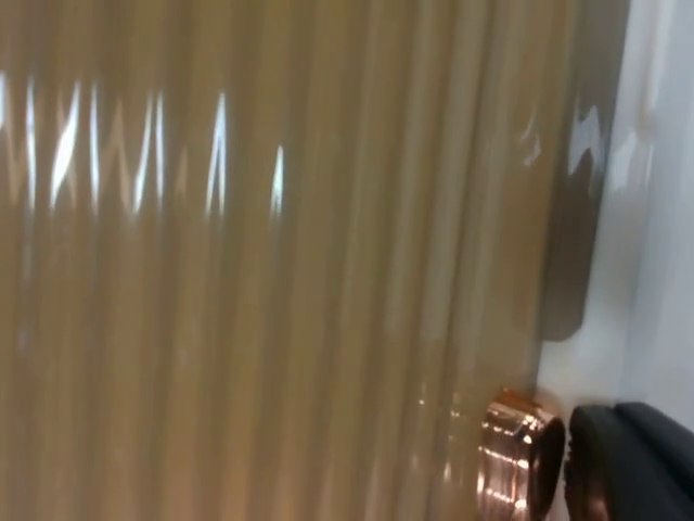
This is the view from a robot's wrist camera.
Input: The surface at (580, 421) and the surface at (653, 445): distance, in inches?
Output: 0.5 inches
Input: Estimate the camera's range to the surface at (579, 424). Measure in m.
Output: 0.113 metres
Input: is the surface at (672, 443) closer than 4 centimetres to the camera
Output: nope
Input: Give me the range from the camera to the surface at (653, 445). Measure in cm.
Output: 10.1 centimetres
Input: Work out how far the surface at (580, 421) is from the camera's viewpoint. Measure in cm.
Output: 11.3 centimetres
